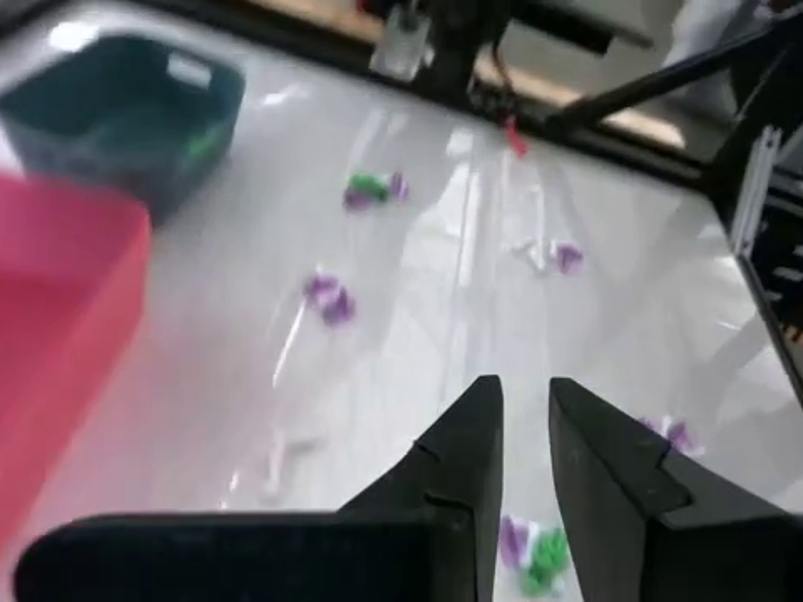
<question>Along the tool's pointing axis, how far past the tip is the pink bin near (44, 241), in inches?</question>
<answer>7.7 in</answer>
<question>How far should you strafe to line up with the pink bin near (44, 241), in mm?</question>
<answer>252 mm to the left</answer>
